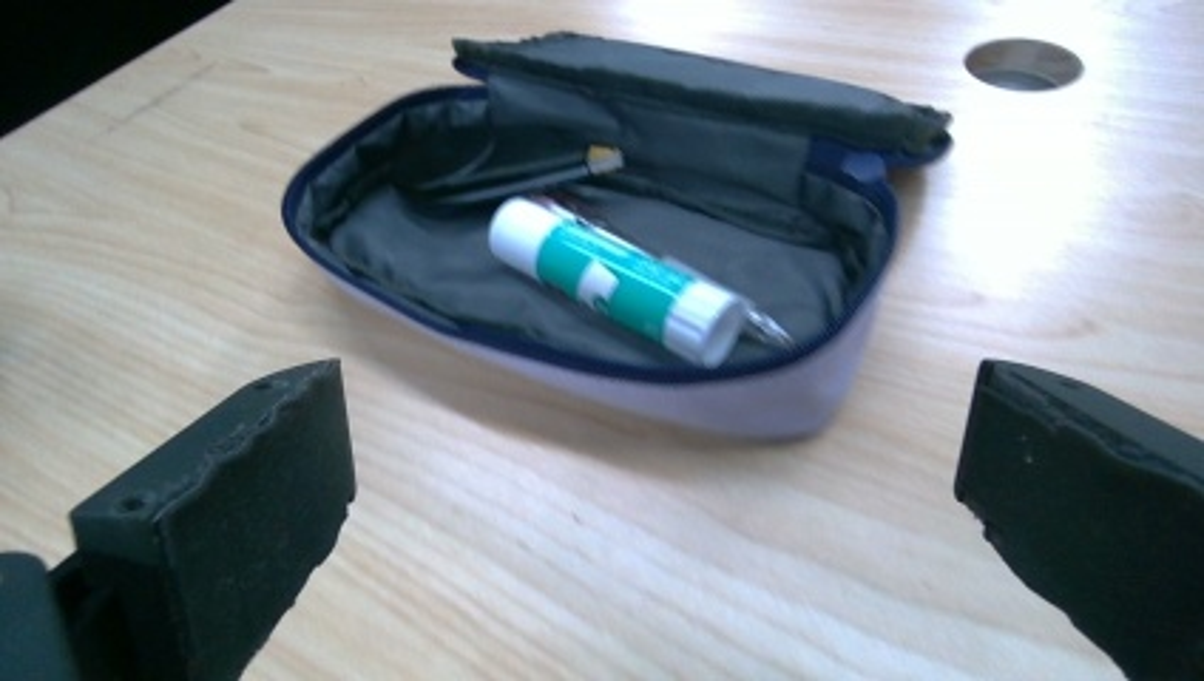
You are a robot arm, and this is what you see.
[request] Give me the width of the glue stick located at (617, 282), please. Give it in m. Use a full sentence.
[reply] The breadth of the glue stick located at (617, 282) is about 0.024 m.
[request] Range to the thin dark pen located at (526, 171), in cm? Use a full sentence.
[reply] From where the picture was taken, the thin dark pen located at (526, 171) is about 26.7 cm away.
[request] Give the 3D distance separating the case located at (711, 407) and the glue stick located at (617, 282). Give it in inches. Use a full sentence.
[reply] The vector from the case located at (711, 407) to the glue stick located at (617, 282) has a length of 2.1 in.
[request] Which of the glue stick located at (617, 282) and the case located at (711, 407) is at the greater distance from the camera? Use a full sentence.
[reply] Looking at the glue stick located at (617, 282) and the case located at (711, 407), the one further back is the glue stick.
